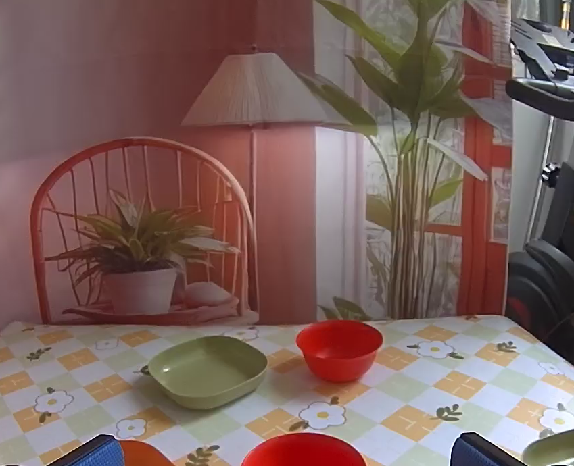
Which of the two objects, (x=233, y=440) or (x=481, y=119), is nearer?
(x=233, y=440)

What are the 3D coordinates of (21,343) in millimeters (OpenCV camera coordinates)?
(-468, 178, 786)

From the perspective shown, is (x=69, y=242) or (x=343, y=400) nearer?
(x=343, y=400)

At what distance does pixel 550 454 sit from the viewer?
0.450 m

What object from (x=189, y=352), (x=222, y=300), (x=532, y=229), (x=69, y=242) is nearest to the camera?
(x=189, y=352)

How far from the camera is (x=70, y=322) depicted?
3.042ft

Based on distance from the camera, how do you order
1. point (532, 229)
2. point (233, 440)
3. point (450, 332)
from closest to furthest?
point (233, 440) < point (450, 332) < point (532, 229)

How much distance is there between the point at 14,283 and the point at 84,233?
0.181 m

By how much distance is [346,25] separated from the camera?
0.826 metres

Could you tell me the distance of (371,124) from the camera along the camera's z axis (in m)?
0.884

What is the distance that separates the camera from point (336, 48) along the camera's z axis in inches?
32.88

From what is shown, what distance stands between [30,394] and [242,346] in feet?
1.047

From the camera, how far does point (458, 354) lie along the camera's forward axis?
27.77 inches

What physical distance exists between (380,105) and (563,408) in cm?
58.3

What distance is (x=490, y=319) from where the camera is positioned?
818mm

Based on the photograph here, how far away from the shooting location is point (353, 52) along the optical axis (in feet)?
2.759

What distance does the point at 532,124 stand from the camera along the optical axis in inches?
48.75

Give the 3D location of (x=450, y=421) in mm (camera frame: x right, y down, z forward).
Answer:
(199, 221, 556)

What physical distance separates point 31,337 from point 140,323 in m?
0.217

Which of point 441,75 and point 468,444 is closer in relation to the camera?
point 468,444

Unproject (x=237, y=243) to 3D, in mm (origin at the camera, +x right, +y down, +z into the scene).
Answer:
(-90, 18, 918)

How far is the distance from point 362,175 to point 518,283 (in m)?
0.468

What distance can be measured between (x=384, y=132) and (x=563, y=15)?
83.5 centimetres
